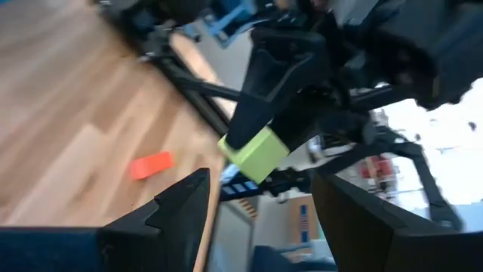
end effector to the yellow-green block axial:
6.2 cm
